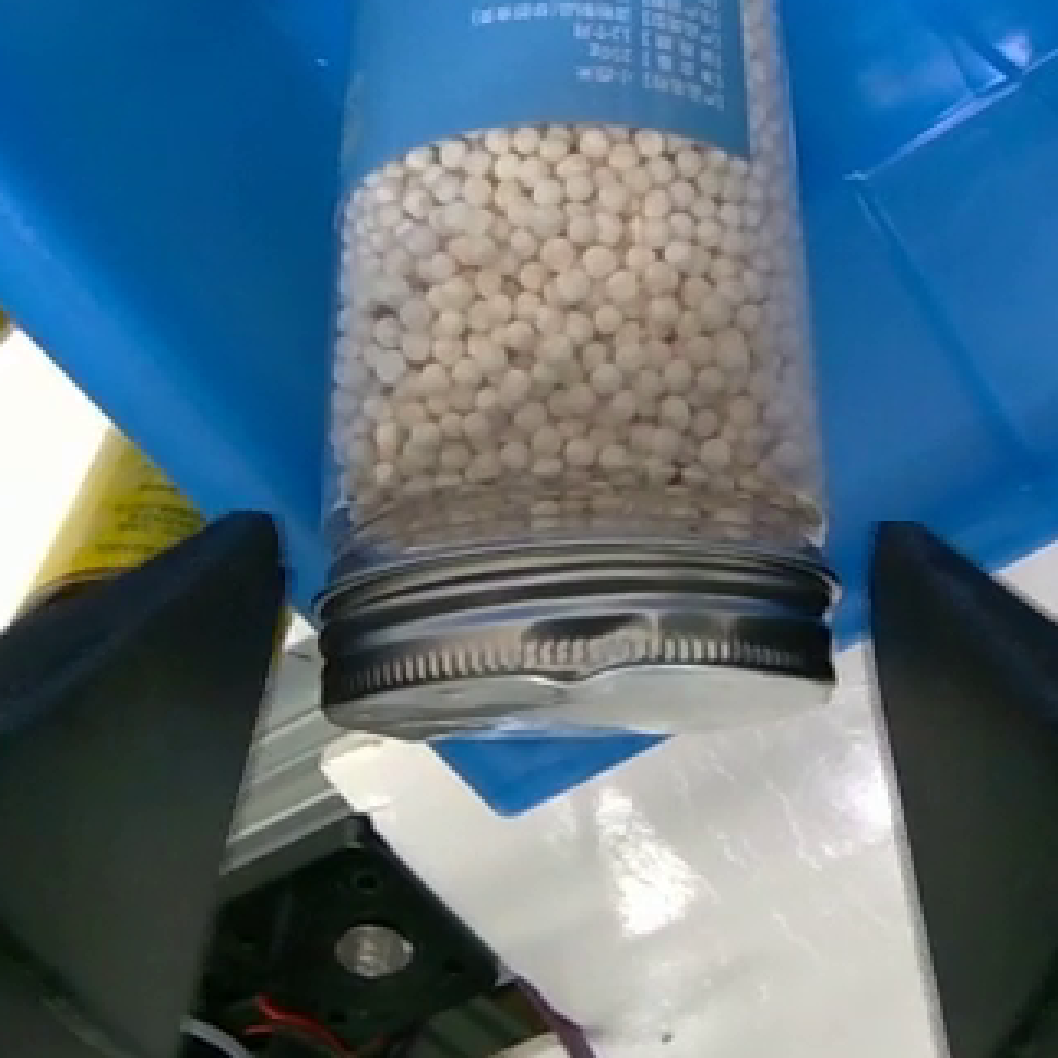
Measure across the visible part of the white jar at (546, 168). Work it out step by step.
Physical size ≈ 5.3 cm
Opposite edges: (345, 168), (794, 168)
Size in pixels = 794 - 345 = 449 px
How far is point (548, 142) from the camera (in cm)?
13.9
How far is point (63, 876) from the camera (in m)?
0.10
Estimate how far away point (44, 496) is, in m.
0.29
